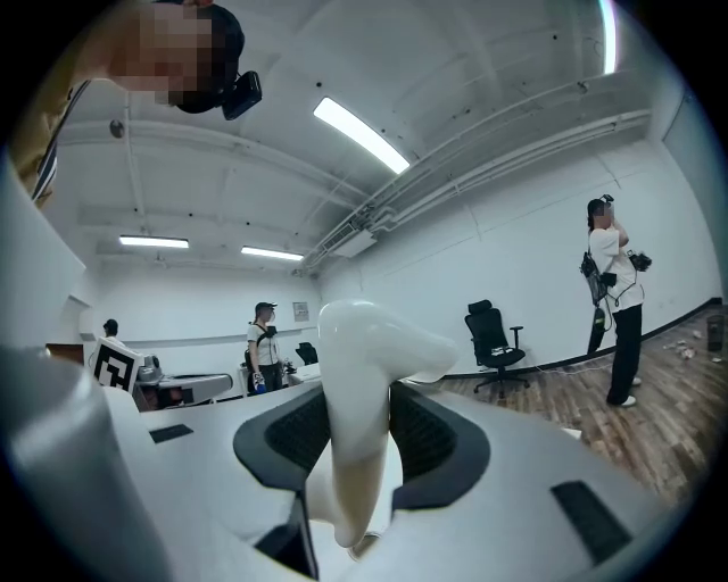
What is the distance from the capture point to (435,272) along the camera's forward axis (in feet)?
9.277

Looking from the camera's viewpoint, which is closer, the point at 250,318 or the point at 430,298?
the point at 430,298

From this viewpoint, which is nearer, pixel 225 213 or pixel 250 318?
pixel 225 213

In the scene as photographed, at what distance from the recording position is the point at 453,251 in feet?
8.547

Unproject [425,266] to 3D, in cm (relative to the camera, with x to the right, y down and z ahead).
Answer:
(109.0, -49.9, 293.8)

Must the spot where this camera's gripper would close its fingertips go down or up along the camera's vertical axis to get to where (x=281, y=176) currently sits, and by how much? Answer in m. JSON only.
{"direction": "up", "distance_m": 1.709}

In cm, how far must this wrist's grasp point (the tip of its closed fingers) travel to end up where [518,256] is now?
290.0

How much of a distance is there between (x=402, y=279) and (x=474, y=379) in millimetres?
2147

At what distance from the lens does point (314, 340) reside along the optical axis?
4.505 metres

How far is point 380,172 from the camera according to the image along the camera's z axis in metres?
2.544

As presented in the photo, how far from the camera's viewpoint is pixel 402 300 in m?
3.271

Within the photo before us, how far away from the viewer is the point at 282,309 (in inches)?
162.72

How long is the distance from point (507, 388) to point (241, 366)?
464.5 centimetres

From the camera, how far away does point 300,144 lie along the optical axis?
6.001ft

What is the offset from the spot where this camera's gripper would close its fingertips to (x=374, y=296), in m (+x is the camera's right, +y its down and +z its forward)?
(0.230, -0.019, 3.615)

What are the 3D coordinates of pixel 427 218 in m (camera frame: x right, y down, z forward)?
(1.152, -1.398, 2.919)

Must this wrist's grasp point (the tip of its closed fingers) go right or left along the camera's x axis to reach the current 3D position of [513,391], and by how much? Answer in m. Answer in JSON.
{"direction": "right", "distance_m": 1.812}

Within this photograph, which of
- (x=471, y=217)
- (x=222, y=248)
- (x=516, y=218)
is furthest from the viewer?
(x=222, y=248)

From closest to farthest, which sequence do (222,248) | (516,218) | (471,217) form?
(516,218), (471,217), (222,248)

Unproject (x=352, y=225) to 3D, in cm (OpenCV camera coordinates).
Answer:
(-22.4, -123.8, 295.5)

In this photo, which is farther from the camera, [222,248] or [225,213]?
[222,248]

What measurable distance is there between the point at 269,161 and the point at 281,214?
3.511ft

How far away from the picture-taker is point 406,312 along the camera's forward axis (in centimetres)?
319.3

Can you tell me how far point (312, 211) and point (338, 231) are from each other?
0.627 meters

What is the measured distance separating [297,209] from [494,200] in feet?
10.922

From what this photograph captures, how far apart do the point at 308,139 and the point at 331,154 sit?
0.397 m

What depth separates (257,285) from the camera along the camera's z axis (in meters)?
3.842
